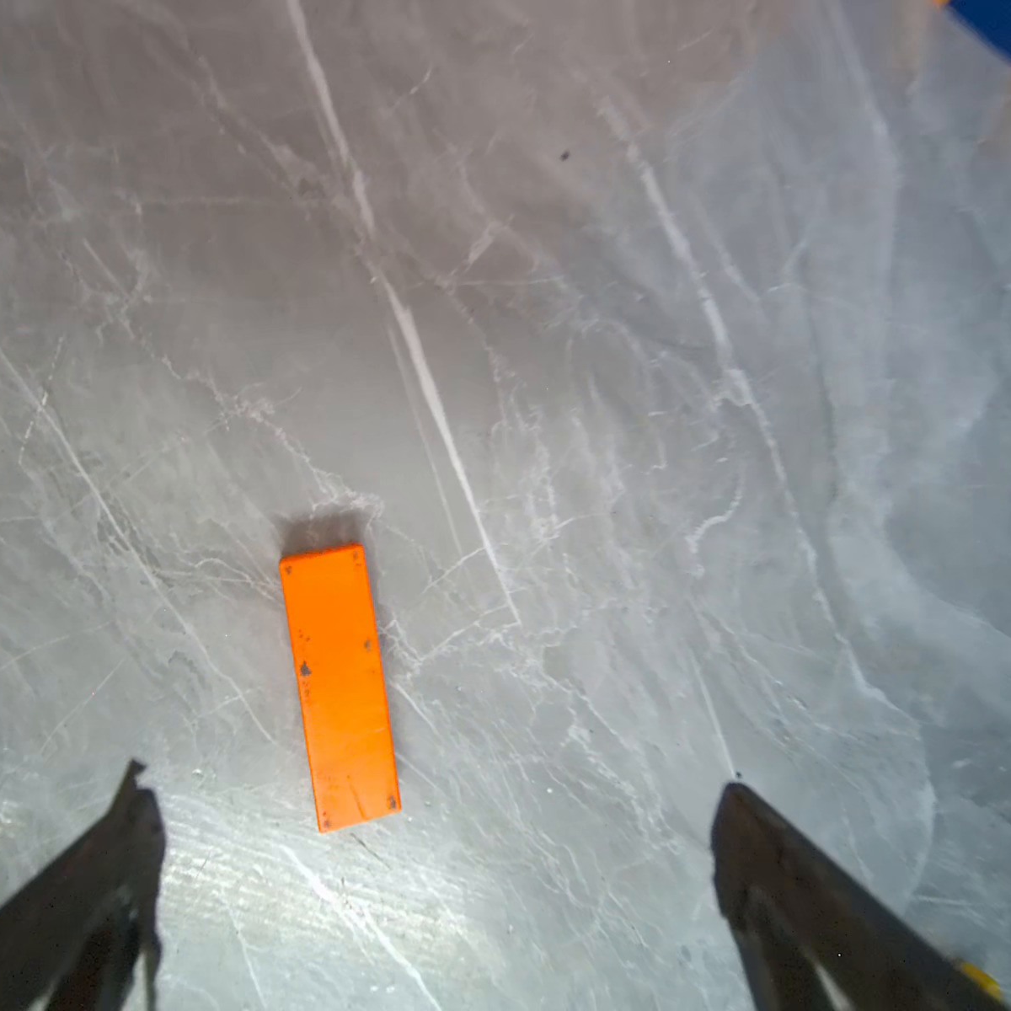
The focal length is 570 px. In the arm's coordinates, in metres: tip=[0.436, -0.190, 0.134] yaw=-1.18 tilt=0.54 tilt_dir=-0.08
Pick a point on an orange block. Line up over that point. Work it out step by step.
Orange block: pixel (341, 688)
Where the gripper would land: (367, 654)
Offset right in the image ≈ -0.009 m
Offset up in the image ≈ -0.011 m
Image right, in the arm's axes = (cos(yaw), sin(yaw)) = (cos(-1.18), sin(-1.18)) = (0.381, -0.925)
Image up, in the arm's axes = (-sin(yaw), cos(yaw)) = (0.925, 0.381)
Move = offset right * image right + offset up * image up = -0.009 * (0.381, -0.925) + (-0.011) * (0.925, 0.381) = (-0.014, 0.004) m
Goal = tip + move = (0.436, -0.190) + (-0.014, 0.004) = (0.422, -0.186) m
Distance to move = sqrt((-0.014)^2 + 0.004^2) = 0.015 m
Lined up already (within 0.02 m)? 0.015 < 0.02, so yes
